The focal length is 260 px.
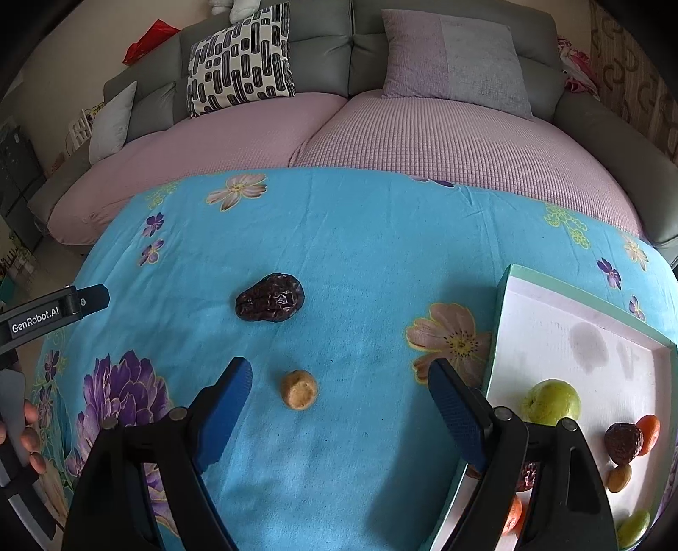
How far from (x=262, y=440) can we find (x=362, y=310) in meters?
0.122

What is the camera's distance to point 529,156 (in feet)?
1.031

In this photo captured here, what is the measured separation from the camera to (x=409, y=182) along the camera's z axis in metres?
0.284

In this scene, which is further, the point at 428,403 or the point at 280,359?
the point at 280,359

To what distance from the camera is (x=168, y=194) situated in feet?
1.108

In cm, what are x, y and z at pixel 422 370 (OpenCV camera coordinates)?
(6.0, 5.5, 17.0)

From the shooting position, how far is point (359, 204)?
26.9cm

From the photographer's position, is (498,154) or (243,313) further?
(498,154)

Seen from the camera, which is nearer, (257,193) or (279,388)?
(279,388)

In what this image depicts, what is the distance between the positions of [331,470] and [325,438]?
0.023m

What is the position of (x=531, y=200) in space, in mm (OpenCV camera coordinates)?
(258, -121, 260)

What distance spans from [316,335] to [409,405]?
0.085 metres

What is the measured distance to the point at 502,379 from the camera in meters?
0.154

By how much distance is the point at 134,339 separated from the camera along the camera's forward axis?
20.2 cm

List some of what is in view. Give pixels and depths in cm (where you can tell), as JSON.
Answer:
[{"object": "small round tan fruit", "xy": [298, 389], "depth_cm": 15.5}, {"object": "blue floral cloth", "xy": [347, 254], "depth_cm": 23.3}, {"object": "dark wrinkled date", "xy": [270, 304], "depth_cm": 18.9}, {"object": "green fruit", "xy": [550, 402]}, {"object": "pink cover", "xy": [423, 135], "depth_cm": 36.1}]

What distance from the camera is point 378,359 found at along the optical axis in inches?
7.04

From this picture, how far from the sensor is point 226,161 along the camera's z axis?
1.365ft

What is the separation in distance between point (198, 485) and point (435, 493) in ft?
0.481
